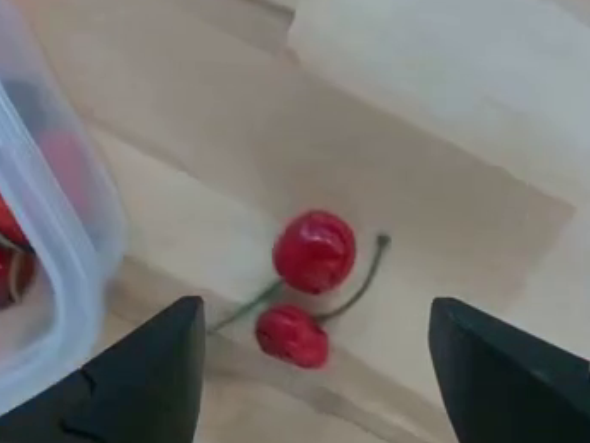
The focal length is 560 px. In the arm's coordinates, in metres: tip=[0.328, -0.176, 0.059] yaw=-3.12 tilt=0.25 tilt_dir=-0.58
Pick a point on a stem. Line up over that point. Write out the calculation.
Stem: at (329, 315)
Spot straight below the gripper: (354, 256)
Gap right in the picture ≈ -0.009 m
Gap up in the picture ≈ -0.024 m
Picture right, in the arm's axes = (cos(yaw), sin(yaw)) = (cos(-3.12), sin(-3.12)) = (-1.000, -0.022)
Picture up, in the arm's axes = (-sin(yaw), cos(yaw)) = (0.022, -1.000)
Move = gap right × picture right + gap up × picture up = -0.009 × (-1.000, -0.022) + (-0.024) × (0.022, -1.000) = (0.008, 0.024) m
Target = tip + move = (0.328, -0.176) + (0.008, 0.024) = (0.336, -0.152) m
Distance to move = √(0.008² + 0.024²) = 0.025 m
Lined up before moving (within 0.02 m)? 0.025 ≥ 0.02, so no
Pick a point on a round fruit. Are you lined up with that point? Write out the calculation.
Round fruit: at (313, 245)
Spot straight below the gripper: (354, 256)
Gap right in the picture ≈ -0.011 m
Gap up in the picture ≈ 0.004 m
Picture right, in the arm's axes = (cos(yaw), sin(yaw)) = (cos(-3.12), sin(-3.12)) = (-1.000, -0.022)
Picture up, in the arm's axes = (-sin(yaw), cos(yaw)) = (0.022, -1.000)
Move = gap right × picture right + gap up × picture up = -0.011 × (-1.000, -0.022) + 0.004 × (0.022, -1.000) = (0.011, -0.004) m
Target = tip + move = (0.328, -0.176) + (0.011, -0.004) = (0.339, -0.180) m
Distance to move = √(0.011² + (-0.004)²) = 0.012 m
Lined up (within 0.02 m)? 0.012 < 0.02, so yes
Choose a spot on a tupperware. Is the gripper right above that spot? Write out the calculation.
Tupperware: at (14, 348)
Spot straight below the gripper: (354, 256)
Gap right in the picture ≈ -0.122 m
Gap up in the picture ≈ -0.044 m
Picture right, in the arm's axes = (cos(yaw), sin(yaw)) = (cos(-3.12), sin(-3.12)) = (-1.000, -0.022)
Picture up, in the arm's axes = (-sin(yaw), cos(yaw)) = (0.022, -1.000)
Move = gap right × picture right + gap up × picture up = -0.122 × (-1.000, -0.022) + (-0.044) × (0.022, -1.000) = (0.121, 0.047) m
Target = tip + move = (0.328, -0.176) + (0.121, 0.047) = (0.449, -0.129) m
Distance to move = √(0.121² + 0.047²) = 0.130 m
Lined up (within 0.02 m)? 0.130 ≥ 0.02, so no
